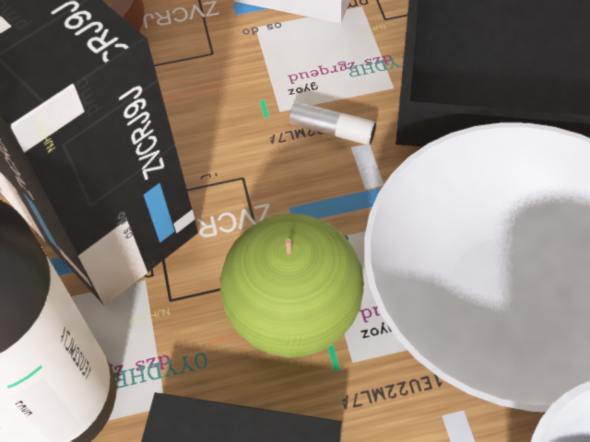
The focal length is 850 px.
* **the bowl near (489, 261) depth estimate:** 450 millimeters
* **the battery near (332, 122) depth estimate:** 492 millimeters
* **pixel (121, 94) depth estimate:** 351 millimeters
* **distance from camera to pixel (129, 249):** 430 millimeters
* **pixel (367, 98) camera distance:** 517 millimeters
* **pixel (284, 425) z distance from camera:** 387 millimeters
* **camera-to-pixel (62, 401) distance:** 365 millimeters
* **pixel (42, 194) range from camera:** 365 millimeters
